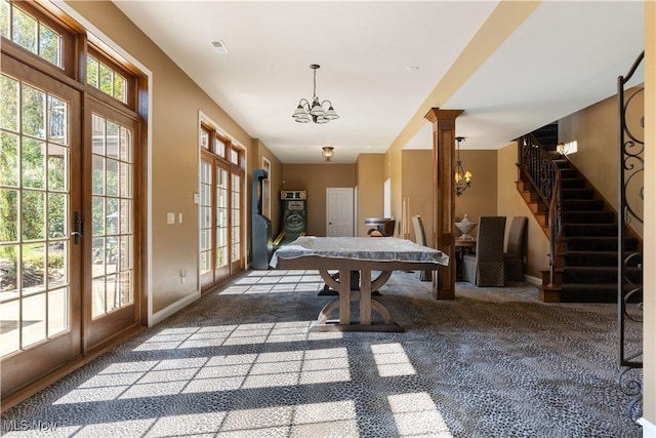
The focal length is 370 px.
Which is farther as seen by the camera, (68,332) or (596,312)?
(596,312)

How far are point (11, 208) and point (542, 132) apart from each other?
29.5ft

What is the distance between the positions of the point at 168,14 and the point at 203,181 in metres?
2.54

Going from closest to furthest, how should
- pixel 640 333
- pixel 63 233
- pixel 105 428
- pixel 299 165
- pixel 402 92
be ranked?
pixel 105 428, pixel 63 233, pixel 640 333, pixel 402 92, pixel 299 165

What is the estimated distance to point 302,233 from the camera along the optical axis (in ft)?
37.2

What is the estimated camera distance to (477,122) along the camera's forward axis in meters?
5.49

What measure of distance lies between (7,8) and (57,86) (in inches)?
18.7

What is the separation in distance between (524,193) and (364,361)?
5.04 meters

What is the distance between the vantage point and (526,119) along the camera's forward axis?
5246mm

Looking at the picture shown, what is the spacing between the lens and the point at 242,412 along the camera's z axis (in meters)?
2.01

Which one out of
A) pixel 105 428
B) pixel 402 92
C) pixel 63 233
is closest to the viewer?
pixel 105 428

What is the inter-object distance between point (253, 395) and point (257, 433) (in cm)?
40

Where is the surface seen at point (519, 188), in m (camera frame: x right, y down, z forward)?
(3.39, -0.54, 6.61)

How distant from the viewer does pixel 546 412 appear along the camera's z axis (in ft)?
6.68

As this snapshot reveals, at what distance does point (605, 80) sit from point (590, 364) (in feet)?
9.07

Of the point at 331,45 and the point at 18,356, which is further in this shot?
the point at 331,45

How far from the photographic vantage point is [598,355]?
290cm

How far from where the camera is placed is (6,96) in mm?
2117

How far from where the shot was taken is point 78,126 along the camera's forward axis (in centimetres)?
269

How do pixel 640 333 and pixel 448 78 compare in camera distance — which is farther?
pixel 448 78

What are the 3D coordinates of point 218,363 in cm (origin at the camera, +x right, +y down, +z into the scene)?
(-79, 104, 270)

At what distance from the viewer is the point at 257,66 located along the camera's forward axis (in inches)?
167

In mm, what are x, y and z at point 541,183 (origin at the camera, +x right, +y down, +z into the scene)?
(3542, -595, 6180)
